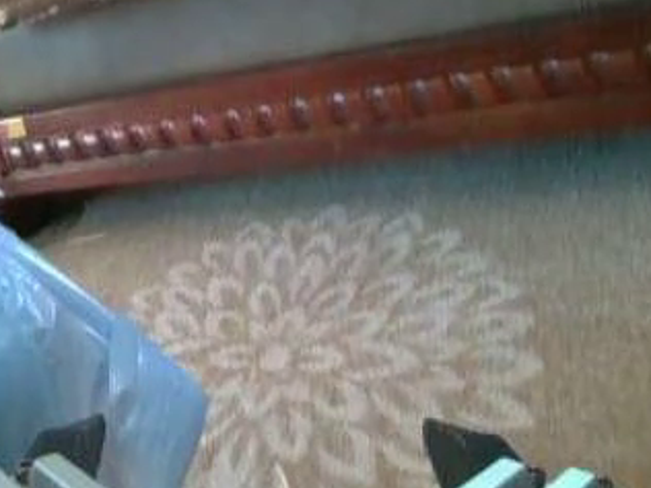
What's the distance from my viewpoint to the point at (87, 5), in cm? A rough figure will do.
65 centimetres.

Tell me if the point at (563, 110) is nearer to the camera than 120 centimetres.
Yes.

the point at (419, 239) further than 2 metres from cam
No.

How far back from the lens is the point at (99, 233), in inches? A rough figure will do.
35 inches.

